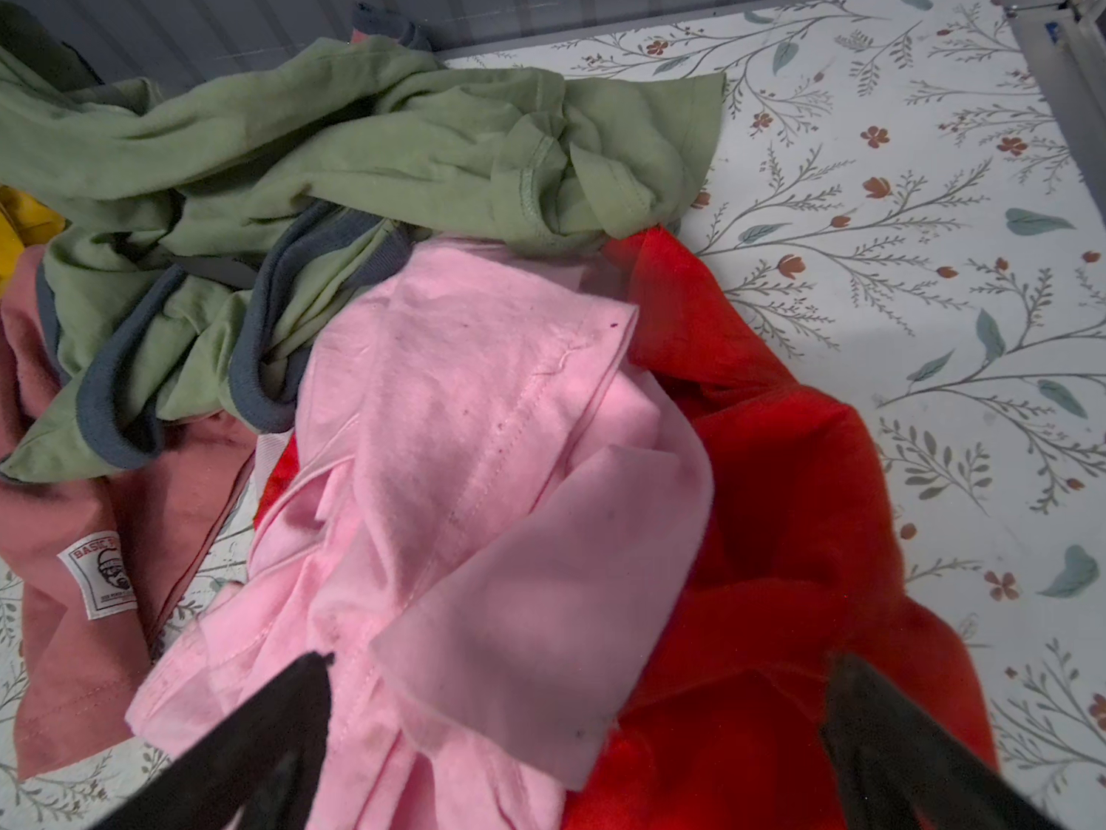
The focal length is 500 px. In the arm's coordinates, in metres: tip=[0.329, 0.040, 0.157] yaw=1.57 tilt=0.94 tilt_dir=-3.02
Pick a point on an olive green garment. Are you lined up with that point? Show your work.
Olive green garment: pixel (534, 160)
Where the gripper would land if lowered vertically: (590, 679)
Offset right in the picture ≈ -0.032 m
Offset up in the picture ≈ 0.219 m
Picture right, in the arm's axes = (cos(yaw), sin(yaw)) = (cos(1.57), sin(1.57)) = (0.001, 1.000)
Picture up, in the arm's axes = (-sin(yaw), cos(yaw)) = (-1.000, 0.001)
Move = offset right × picture right + offset up × picture up = -0.032 × (0.001, 1.000) + 0.219 × (-1.000, 0.001) = (-0.219, -0.032) m
Target = tip + move = (0.329, 0.040) + (-0.219, -0.032) = (0.110, 0.008) m
Distance to move = √((-0.219)² + (-0.032)²) = 0.221 m
Lined up (within 0.02 m)? 0.221 ≥ 0.02, so no
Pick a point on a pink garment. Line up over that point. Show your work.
Pink garment: pixel (489, 690)
Where the gripper would land if lowered vertically: (590, 679)
Offset right in the picture ≈ -0.024 m
Offset up in the picture ≈ -0.002 m
Picture right, in the arm's axes = (cos(yaw), sin(yaw)) = (cos(1.57), sin(1.57)) = (0.001, 1.000)
Picture up, in the arm's axes = (-sin(yaw), cos(yaw)) = (-1.000, 0.001)
Move = offset right × picture right + offset up × picture up = -0.024 × (0.001, 1.000) + (-0.002) × (-1.000, 0.001) = (0.002, -0.024) m
Target = tip + move = (0.329, 0.040) + (0.002, -0.024) = (0.331, 0.016) m
Distance to move = √(0.002² + (-0.024)²) = 0.024 m
Lined up already (within 0.02 m)? 0.024 ≥ 0.02, so no
